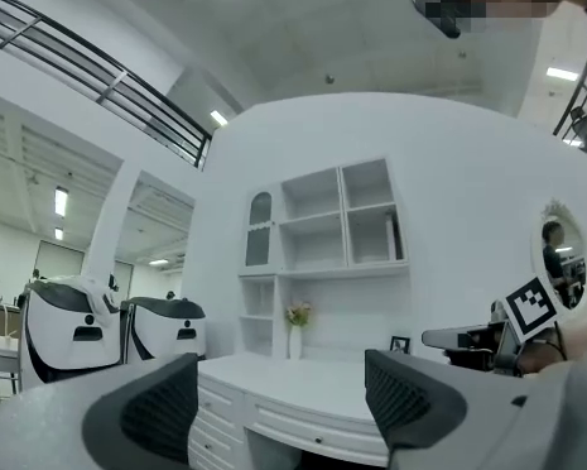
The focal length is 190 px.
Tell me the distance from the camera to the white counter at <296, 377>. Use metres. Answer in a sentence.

From where the picture was taken, the white counter at <296, 377> is about 0.69 metres away.

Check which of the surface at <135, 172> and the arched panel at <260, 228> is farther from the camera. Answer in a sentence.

Between the surface at <135, 172> and the arched panel at <260, 228>, the object deeper in the scene is the surface at <135, 172>.

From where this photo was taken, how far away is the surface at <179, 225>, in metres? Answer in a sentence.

The estimated depth of the surface at <179, 225> from the camera is 3.38 metres.

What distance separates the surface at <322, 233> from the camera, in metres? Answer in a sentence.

The camera is separated from the surface at <322, 233> by 1.30 metres.

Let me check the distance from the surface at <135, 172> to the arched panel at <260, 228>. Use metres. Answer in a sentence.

The distance separating the surface at <135, 172> and the arched panel at <260, 228> is roughly 1.60 metres.

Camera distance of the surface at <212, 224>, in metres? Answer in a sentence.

In this image, the depth of the surface at <212, 224> is roughly 1.94 metres.

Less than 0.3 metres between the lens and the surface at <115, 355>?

no

